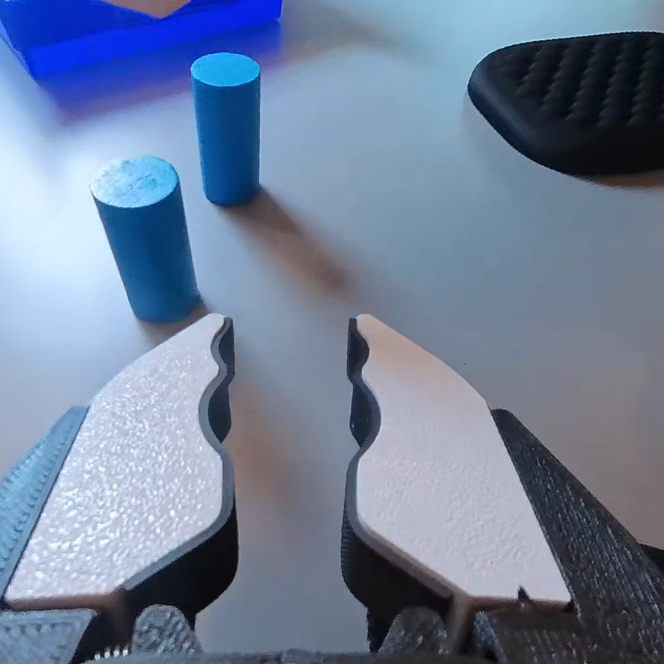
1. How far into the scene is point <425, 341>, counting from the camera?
215 millimeters
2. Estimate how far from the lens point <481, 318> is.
226 millimeters
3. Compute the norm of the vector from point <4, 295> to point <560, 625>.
227 millimeters
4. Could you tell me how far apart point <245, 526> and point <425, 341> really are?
106 millimeters
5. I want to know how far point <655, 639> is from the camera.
60 millimeters
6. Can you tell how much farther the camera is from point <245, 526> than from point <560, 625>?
98 millimeters
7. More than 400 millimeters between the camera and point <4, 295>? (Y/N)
N
